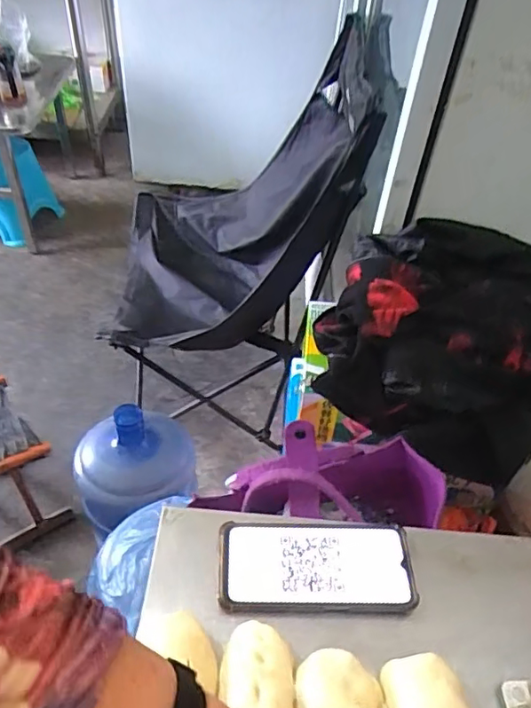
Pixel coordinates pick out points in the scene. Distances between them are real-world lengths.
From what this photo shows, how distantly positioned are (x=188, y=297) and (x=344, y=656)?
3.933 ft

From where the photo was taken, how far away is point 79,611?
0.285 metres

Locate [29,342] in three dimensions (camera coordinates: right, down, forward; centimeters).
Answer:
(-77.2, -3.6, 186.8)

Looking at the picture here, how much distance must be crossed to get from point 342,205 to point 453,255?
250 mm

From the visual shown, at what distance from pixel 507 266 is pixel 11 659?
839 millimetres

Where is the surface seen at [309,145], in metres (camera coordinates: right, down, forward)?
(0.101, -0.482, 1.405)

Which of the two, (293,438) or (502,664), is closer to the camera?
(502,664)

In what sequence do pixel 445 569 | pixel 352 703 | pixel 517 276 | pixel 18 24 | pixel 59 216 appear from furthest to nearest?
1. pixel 59 216
2. pixel 18 24
3. pixel 517 276
4. pixel 445 569
5. pixel 352 703

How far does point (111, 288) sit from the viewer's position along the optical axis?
2014 mm

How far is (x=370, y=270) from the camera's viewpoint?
0.872 metres

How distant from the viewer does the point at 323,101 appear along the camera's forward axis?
138.8 cm

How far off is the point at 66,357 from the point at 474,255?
4.249ft

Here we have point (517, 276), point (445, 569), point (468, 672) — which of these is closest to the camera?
point (468, 672)

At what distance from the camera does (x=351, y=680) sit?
0.393 meters

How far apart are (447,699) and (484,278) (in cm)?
64.6

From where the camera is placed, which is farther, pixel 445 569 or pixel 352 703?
pixel 445 569

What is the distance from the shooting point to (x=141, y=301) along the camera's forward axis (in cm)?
149.1

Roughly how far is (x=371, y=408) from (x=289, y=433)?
0.194m

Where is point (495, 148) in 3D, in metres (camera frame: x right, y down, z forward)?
(0.307, -0.273, 0.816)

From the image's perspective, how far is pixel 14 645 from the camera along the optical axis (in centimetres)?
25.7

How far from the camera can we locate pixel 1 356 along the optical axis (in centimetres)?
181.8

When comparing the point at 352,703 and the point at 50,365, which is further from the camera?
the point at 50,365

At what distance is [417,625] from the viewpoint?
46.9cm
